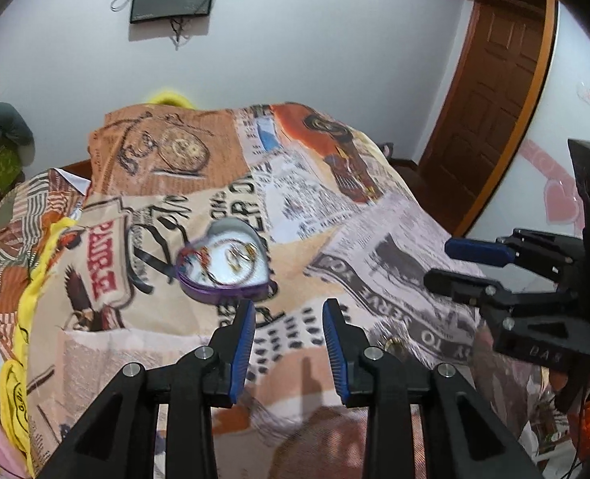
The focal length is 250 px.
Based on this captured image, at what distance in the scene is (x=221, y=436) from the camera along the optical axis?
142mm

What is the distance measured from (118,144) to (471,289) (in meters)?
0.59

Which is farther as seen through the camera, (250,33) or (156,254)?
(250,33)

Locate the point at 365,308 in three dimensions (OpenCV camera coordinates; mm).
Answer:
(69, 67, 228)

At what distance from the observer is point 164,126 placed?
18.57 inches

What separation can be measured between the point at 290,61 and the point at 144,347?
1.48 meters

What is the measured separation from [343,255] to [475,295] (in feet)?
0.55

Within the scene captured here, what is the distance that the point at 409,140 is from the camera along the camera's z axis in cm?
193.6

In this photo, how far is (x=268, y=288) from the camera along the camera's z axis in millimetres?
267

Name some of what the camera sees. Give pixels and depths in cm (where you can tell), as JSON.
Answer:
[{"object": "small gold glint", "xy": [395, 342], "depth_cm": 20.2}, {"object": "purple heart-shaped tin", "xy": [225, 262], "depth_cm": 25.5}, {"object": "wooden door", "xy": [495, 90]}]

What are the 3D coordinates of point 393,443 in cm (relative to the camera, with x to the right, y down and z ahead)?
(2.3, 4.7, 3.9)

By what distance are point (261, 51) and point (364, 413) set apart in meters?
1.48

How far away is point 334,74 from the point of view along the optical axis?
4.227 feet

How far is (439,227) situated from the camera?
41.3 cm

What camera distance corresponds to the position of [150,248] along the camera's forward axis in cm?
25.3

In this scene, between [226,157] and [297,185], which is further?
[226,157]

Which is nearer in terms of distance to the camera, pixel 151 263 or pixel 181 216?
pixel 151 263

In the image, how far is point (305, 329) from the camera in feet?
0.67
